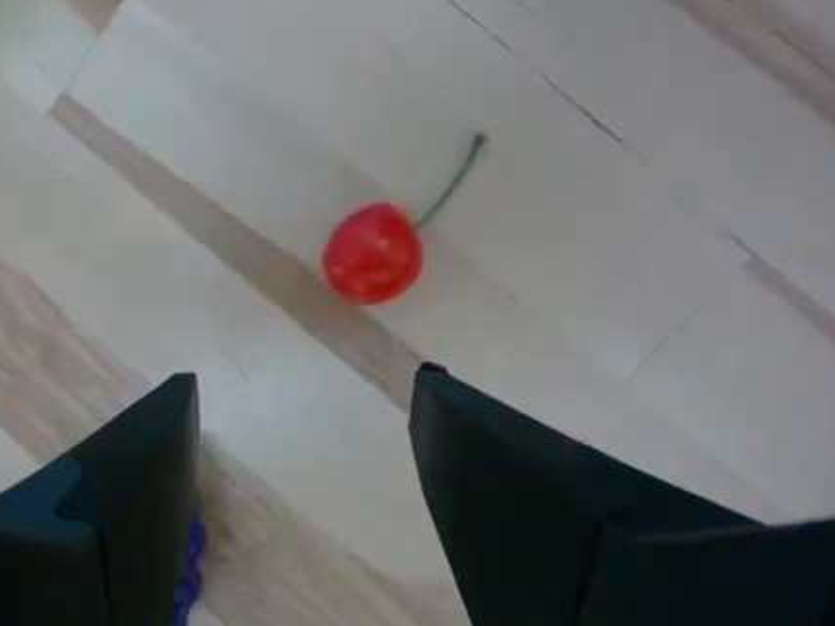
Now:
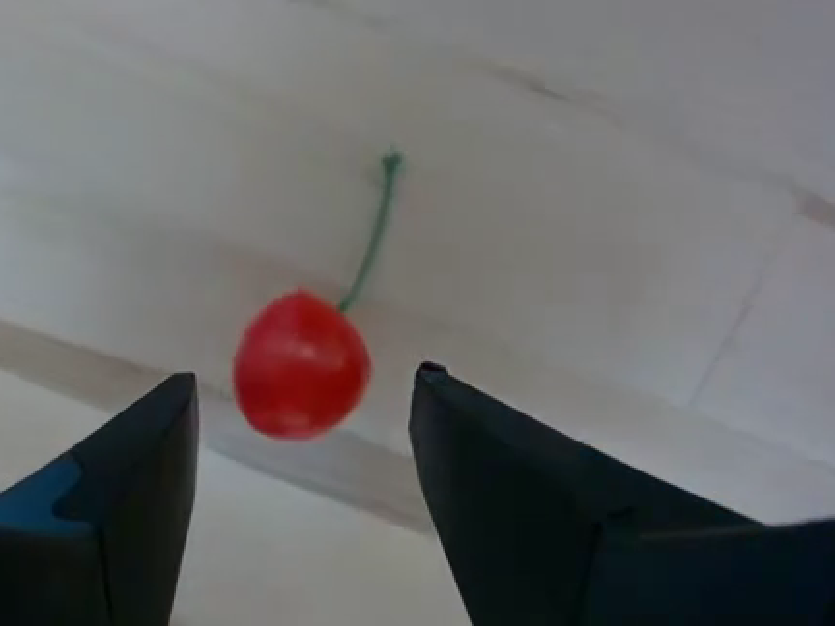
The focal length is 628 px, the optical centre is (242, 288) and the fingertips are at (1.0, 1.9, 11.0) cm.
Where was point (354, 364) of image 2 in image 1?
[411, 265]
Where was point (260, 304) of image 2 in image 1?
[356, 205]
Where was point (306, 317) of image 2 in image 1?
[387, 223]
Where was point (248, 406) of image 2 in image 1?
[330, 264]
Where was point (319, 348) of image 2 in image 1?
[392, 245]
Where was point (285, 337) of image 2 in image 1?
[369, 230]
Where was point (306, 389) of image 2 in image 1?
[378, 262]
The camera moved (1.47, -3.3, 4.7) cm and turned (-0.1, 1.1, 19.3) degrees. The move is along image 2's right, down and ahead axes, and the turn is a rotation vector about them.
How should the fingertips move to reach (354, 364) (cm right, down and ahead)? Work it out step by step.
In image 1: (411, 265)
Lens distortion: small
With the camera's turn undone = (411, 265) rotated by (0.1, -1.1, -19.3) degrees = (381, 212)
Shift in y = 212 − 364 = -152 px
Pixels from centre = 212 − 288 = -76 px
Depth = (focal length × move down − pixels from centre × move ahead) ÷ shift = (628 × (-3.3) − (-76) × 4.7) ÷ (-152) = (-2072.4 − (-357.2)) ÷ (-152) = -1715.2 ÷ (-152) = 11.3 cm
Right of the camera = (x − centre x) × depth ÷ focal length = (354 − 242) × 11.3 ÷ 628 = 2.0 cm
Down from the camera = (y − centre y) × depth ÷ focal length = (364 − 288) × 11.3 ÷ 628 = 1.4 cm
From the fingertips = (right, down, depth) − fingertips = (2.0, 1.4, 11.3) − (1.0, 1.9, 11.0) = (1.0, -0.5, 0.3) cm
Is that point where the fingertips would close? yes
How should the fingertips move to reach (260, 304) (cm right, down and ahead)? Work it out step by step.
In image 1: (356, 205)
Lens distortion: small
With the camera's turn undone = (356, 205) rotated by (0.1, -1.1, -19.3) degrees = (310, 173)
Shift in y = 173 − 304 = -131 px
Pixels from centre = 173 − 288 = -115 px
Depth = (focal length × move down − pixels from centre × move ahead) ÷ shift = (628 × (-3.3) − (-115) × 4.7) ÷ (-131) = (-2072.4 − (-540.5)) ÷ (-131) = -1531.9 ÷ (-131) = 11.7 cm
Right of the camera = (x − centre x) × depth ÷ focal length = (260 − 242) × 11.7 ÷ 628 = 0.3 cm
Down from the camera = (y − centre y) × depth ÷ focal length = (304 − 288) × 11.7 ÷ 628 = 0.3 cm
From the fingertips = (right, down, depth) − fingertips = (0.3, 0.3, 11.7) − (1.0, 1.9, 11.0) = (-0.7, -1.6, 0.7) cm
Is that point where the fingertips would close? maybe
